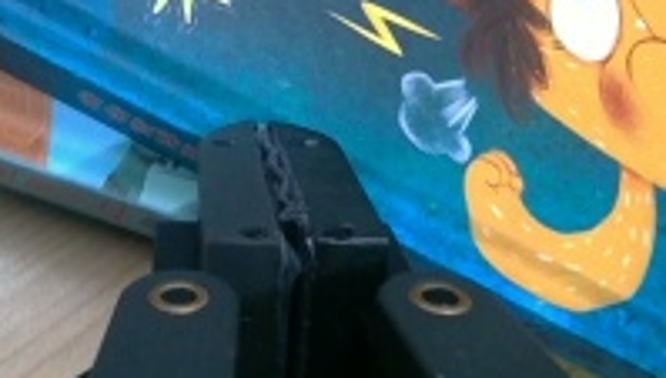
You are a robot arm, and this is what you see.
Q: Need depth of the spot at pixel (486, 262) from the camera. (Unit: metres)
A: 0.117 m
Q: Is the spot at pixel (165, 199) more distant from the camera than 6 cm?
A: yes
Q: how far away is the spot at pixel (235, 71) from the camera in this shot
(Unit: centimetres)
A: 10.4 cm
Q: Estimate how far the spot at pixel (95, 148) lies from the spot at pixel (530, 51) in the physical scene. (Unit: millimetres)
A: 85 mm
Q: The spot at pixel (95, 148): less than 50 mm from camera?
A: no
